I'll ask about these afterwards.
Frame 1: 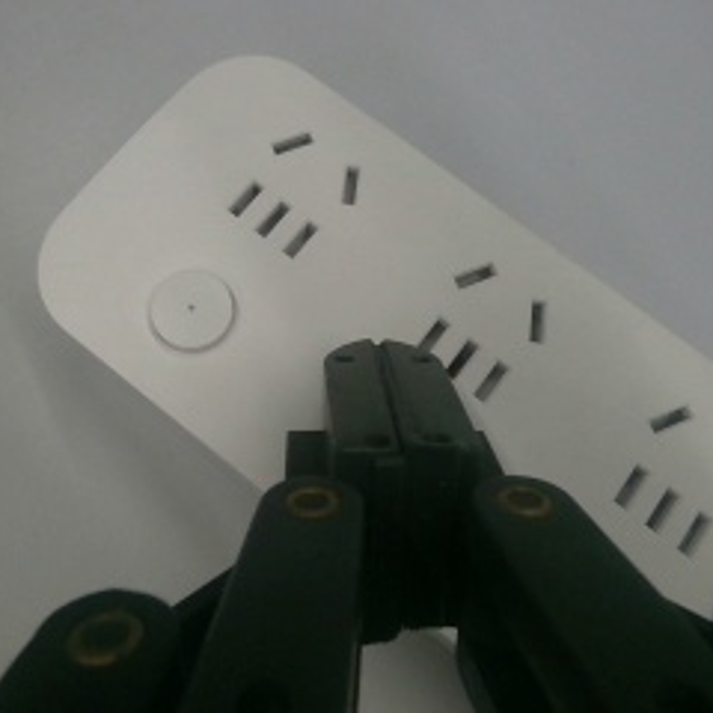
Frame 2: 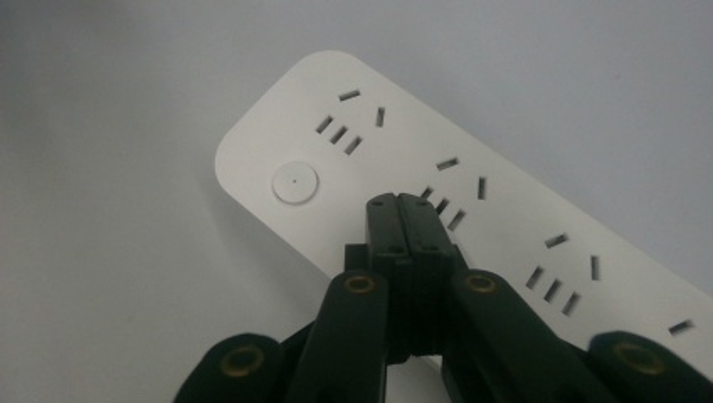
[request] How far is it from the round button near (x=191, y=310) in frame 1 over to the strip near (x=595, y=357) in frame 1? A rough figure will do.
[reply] 3 in
